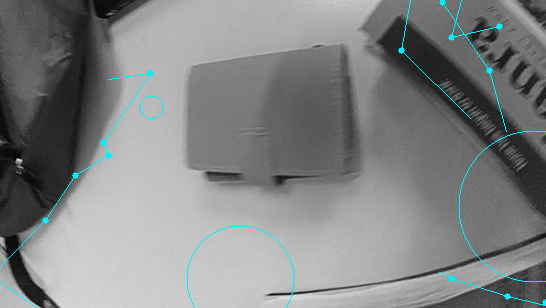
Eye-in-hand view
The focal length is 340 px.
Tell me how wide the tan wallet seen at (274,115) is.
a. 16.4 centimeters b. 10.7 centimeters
b. 10.7 centimeters
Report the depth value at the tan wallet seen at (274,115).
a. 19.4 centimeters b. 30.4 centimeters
a. 19.4 centimeters
